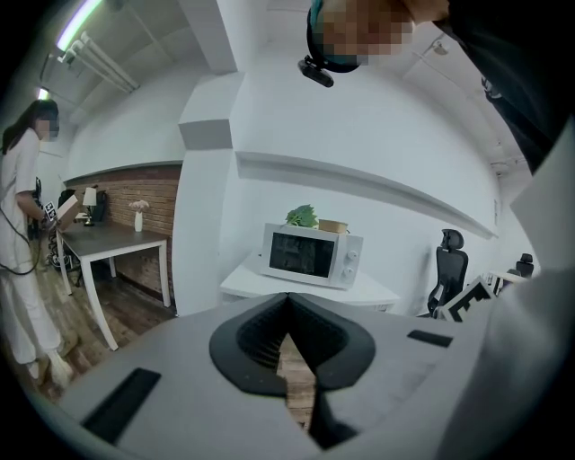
Compared with point <284, 190>, is point <269, 239> farther from the camera? Return a boolean.
False
Could you estimate how far point <344, 197> is from the camera, in meters?
1.04
Tell me which of point <400, 253> and the microwave at <309, 255> is more distant from the lens.
point <400, 253>
Estimate depth: point <258, 192>. [meters]
1.03
Camera-to-point <244, 249> range, in meters?
1.06
Would you say point <380, 183> sits under 2 m away from the camera? Return a boolean.
True
How far is point <284, 190> located from the microwave at <309, 255>, in meters?
0.63
